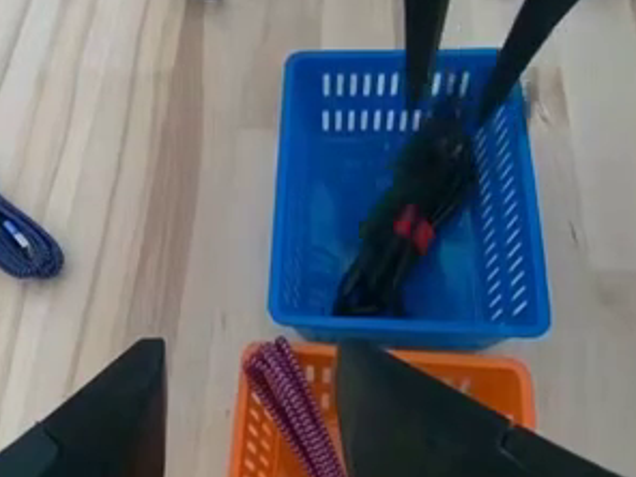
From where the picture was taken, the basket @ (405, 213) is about 35.4 cm away.
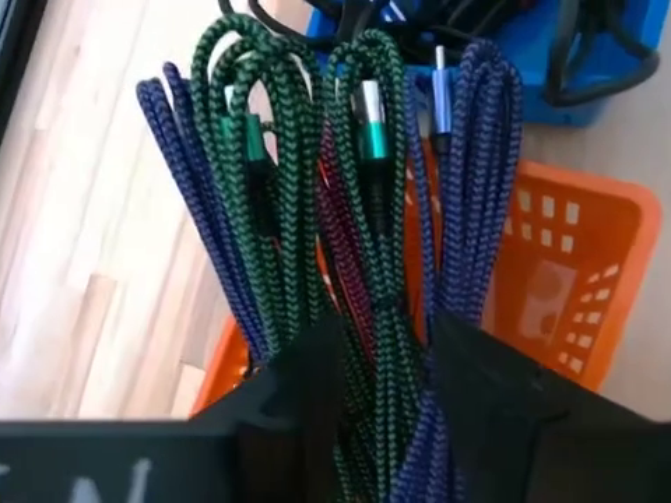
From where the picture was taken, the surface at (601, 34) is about 13.8 cm away.
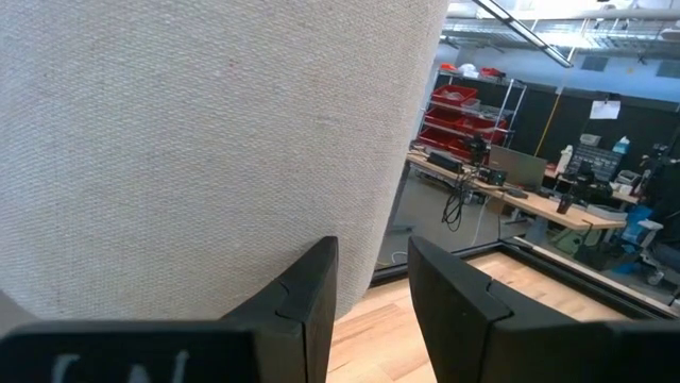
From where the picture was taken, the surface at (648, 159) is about 385.7 cm away.
